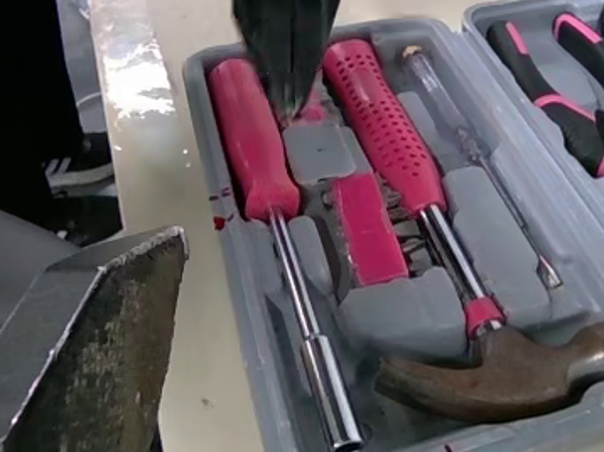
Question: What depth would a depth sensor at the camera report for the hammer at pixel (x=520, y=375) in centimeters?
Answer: about 18.1 cm

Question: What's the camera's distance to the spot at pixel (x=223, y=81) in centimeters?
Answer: about 27.3 cm

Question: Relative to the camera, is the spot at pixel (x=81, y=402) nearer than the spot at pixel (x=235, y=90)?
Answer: yes

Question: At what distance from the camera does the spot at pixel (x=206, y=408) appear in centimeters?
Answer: about 20.0 cm

